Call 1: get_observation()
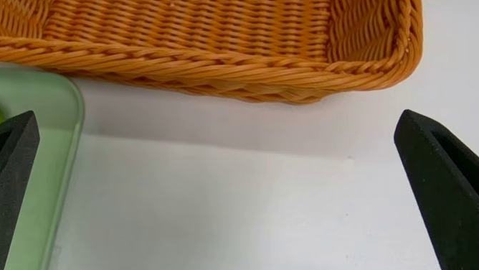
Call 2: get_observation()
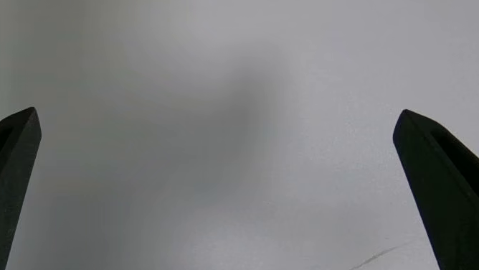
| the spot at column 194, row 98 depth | 22.5 centimetres. |
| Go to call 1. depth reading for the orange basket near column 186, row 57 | 26.7 centimetres. |
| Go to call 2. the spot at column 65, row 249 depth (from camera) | 21.7 centimetres. |
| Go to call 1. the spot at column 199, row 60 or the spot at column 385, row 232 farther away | The spot at column 385, row 232. |
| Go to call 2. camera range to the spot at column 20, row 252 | 21.5 centimetres. |
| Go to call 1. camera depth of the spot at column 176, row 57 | 26.7 centimetres. |
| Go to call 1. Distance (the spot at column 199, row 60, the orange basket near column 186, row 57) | 0.8 centimetres. |
